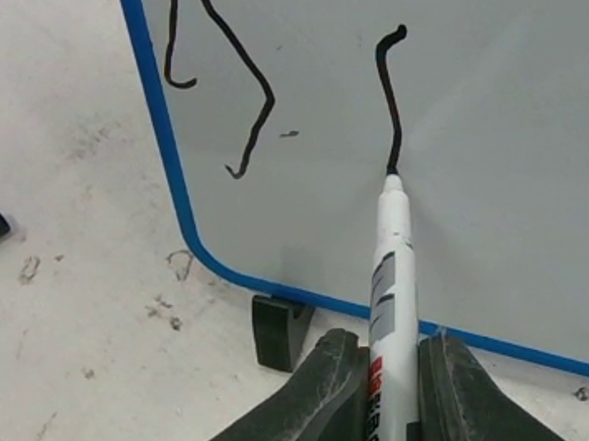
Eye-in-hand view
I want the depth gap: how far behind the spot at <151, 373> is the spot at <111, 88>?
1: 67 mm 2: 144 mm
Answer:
1: 67 mm
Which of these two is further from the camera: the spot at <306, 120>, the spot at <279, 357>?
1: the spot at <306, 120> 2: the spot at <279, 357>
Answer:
2: the spot at <279, 357>
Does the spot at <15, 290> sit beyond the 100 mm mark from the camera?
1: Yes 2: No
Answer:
1: Yes
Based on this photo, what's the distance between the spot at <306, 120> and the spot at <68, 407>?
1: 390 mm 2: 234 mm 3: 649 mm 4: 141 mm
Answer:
4: 141 mm
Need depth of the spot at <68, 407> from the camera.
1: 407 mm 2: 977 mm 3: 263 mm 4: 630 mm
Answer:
3: 263 mm
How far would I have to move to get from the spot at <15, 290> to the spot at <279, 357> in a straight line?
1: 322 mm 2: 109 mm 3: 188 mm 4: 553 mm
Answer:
2: 109 mm
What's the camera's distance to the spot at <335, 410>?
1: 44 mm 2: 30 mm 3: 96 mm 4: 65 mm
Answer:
3: 96 mm
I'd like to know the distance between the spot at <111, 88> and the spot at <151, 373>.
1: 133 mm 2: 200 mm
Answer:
1: 133 mm
